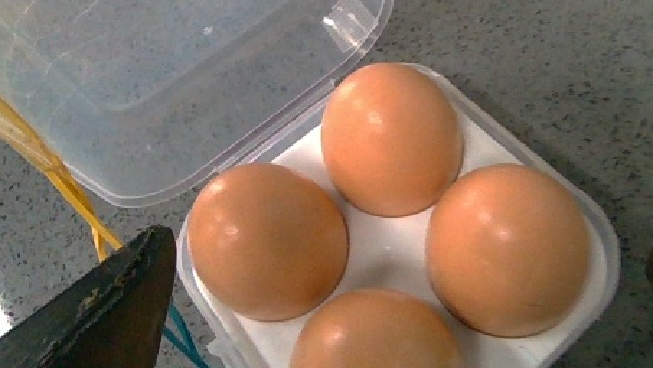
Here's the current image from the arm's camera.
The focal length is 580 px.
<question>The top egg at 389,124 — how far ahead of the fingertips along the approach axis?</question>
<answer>2.4in</answer>
